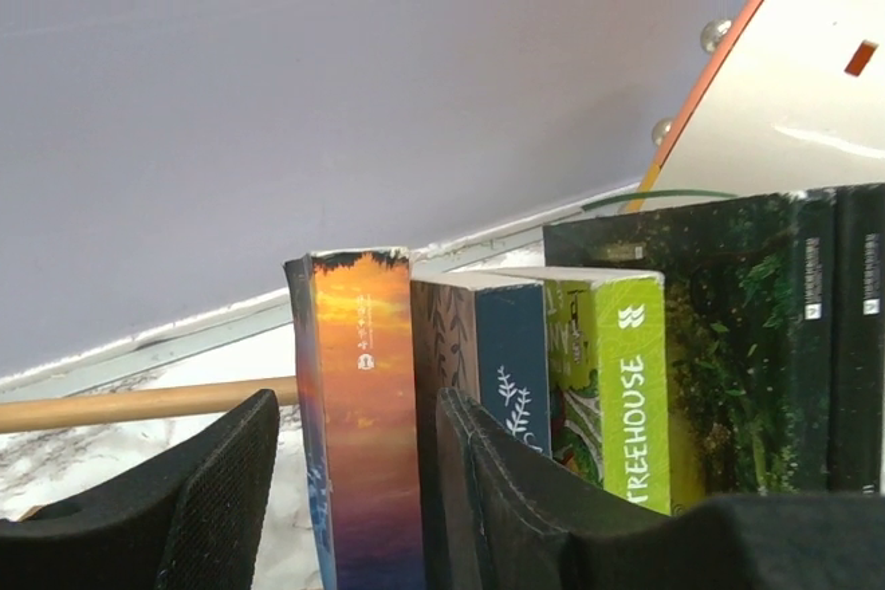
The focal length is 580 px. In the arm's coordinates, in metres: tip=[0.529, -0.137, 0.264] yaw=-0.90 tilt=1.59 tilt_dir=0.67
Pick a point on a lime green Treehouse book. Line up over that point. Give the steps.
Lime green Treehouse book: at (602, 301)
Going straight down, the gripper lands at: (356, 401)
Error right in the picture: about 0.070 m
Error up in the picture: about 0.032 m
Picture right, in the arm's axes = (cos(yaw), sin(yaw)) = (cos(-0.90), sin(-0.90)) = (0.622, -0.783)
Picture up, in the arm's axes = (-sin(yaw), cos(yaw)) = (0.783, 0.622)
Move = error right * picture right + error up * picture up = 0.070 * (0.622, -0.783) + 0.032 * (0.783, 0.622) = (0.069, -0.035) m
Target = tip + move = (0.529, -0.137) + (0.069, -0.035) = (0.598, -0.172) m
Length of the move = sqrt(0.069^2 + (-0.035)^2) = 0.077 m
Lined up to begin with (within 0.02 m)? 0.077 >= 0.02, so no
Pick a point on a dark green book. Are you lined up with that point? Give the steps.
Dark green book: at (862, 200)
Going straight down, the gripper lands at: (356, 401)
Error right in the picture: about 0.132 m
Error up in the picture: about 0.039 m
Picture right, in the arm's axes = (cos(yaw), sin(yaw)) = (cos(-0.90), sin(-0.90)) = (0.622, -0.783)
Picture up, in the arm's axes = (-sin(yaw), cos(yaw)) = (0.783, 0.622)
Move = error right * picture right + error up * picture up = 0.132 * (0.622, -0.783) + 0.039 * (0.783, 0.622) = (0.113, -0.079) m
Target = tip + move = (0.529, -0.137) + (0.113, -0.079) = (0.642, -0.216) m
Length of the move = sqrt(0.113^2 + (-0.079)^2) = 0.138 m
Lined up (within 0.02 m)? 0.138 >= 0.02, so no
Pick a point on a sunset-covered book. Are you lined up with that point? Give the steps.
Sunset-covered book: at (349, 284)
Going straight down, the gripper lands at: (356, 401)
Error right in the picture: about -0.003 m
Error up in the picture: about 0.019 m
Picture right, in the arm's axes = (cos(yaw), sin(yaw)) = (cos(-0.90), sin(-0.90)) = (0.622, -0.783)
Picture up, in the arm's axes = (-sin(yaw), cos(yaw)) = (0.783, 0.622)
Move = error right * picture right + error up * picture up = -0.003 * (0.622, -0.783) + 0.019 * (0.783, 0.622) = (0.013, 0.014) m
Target = tip + move = (0.529, -0.137) + (0.013, 0.014) = (0.542, -0.123) m
Length of the move = sqrt(0.013^2 + 0.014^2) = 0.019 m
Lined up (within 0.02 m)? 0.019 < 0.02, so yes
